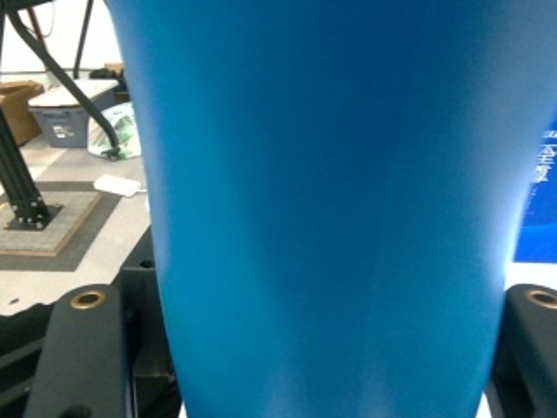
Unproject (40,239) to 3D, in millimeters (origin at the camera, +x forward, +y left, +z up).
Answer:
(1467, 961, -123)

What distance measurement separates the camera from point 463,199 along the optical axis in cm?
4.7

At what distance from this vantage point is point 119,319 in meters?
0.067

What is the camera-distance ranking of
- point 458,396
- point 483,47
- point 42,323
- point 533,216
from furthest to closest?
point 42,323 → point 533,216 → point 458,396 → point 483,47

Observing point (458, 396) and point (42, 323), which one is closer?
point (458, 396)

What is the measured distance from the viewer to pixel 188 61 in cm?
4.1

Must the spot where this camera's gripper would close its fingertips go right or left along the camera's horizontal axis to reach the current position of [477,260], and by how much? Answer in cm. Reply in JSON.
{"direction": "right", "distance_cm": 2.5}

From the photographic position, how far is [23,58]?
10.751ft

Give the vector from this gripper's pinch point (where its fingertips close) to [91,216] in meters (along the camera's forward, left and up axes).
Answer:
(1.502, 0.826, -0.028)

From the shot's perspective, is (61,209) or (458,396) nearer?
(458,396)

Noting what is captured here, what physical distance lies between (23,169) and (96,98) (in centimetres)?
79.2

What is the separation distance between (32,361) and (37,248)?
1.628 metres

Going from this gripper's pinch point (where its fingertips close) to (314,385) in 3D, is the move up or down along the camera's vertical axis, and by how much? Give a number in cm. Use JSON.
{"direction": "down", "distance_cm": 2.0}

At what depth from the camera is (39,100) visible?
7.139 ft

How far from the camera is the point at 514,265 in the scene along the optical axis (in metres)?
0.365

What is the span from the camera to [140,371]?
0.078m

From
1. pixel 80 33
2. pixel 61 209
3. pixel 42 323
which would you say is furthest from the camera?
pixel 80 33

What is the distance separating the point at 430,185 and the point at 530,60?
1.6cm

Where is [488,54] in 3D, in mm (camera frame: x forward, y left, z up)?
(39, -21, 16)

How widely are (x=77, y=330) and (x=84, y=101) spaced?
216.0cm

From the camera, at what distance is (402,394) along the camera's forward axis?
59 millimetres

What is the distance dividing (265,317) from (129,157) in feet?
7.212

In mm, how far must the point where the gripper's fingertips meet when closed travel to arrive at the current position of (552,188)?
303

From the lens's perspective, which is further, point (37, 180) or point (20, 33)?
point (37, 180)

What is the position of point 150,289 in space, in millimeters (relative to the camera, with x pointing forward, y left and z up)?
(78, 27, -17)

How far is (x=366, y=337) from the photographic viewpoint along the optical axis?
0.175 ft

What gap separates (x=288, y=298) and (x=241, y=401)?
23mm
